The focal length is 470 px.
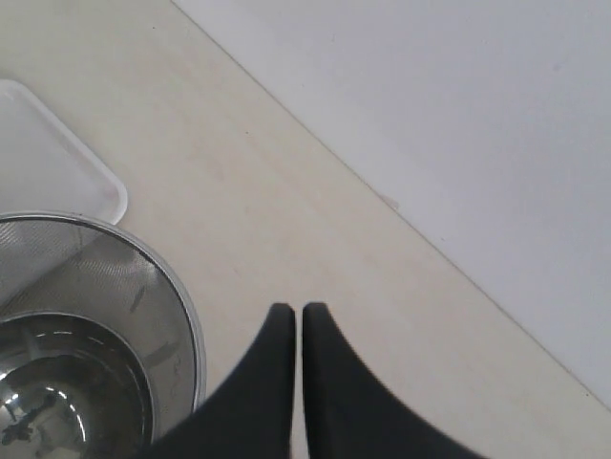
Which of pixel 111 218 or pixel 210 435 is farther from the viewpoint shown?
pixel 111 218

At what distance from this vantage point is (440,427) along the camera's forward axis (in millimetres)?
349

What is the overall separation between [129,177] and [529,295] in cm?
34.8

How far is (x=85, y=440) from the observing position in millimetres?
280

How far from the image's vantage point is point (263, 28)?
17.50 inches

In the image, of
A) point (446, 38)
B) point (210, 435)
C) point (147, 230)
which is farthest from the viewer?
point (147, 230)

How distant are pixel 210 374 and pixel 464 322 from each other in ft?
0.688

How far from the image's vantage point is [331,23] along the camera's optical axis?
37.7 centimetres

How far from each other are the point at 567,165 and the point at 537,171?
0.021 metres

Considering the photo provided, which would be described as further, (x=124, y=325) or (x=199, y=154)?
(x=199, y=154)

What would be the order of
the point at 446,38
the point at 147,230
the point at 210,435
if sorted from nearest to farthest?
the point at 210,435 < the point at 446,38 < the point at 147,230

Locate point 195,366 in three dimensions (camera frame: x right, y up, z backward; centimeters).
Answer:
(-6.4, -9.2, -27.8)

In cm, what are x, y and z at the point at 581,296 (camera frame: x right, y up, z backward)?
(20.0, -6.3, -34.3)

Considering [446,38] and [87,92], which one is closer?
[446,38]

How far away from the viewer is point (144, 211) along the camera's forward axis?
0.399 metres

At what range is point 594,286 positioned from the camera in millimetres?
329

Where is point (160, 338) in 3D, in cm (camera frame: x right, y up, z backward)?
(-9.3, -8.4, -30.8)

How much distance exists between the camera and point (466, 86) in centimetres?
31.8

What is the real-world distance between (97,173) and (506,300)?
0.364 metres

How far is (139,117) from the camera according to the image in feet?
1.471

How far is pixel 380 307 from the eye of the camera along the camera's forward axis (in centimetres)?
39.0

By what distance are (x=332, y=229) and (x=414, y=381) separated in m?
0.141

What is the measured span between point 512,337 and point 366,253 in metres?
0.138
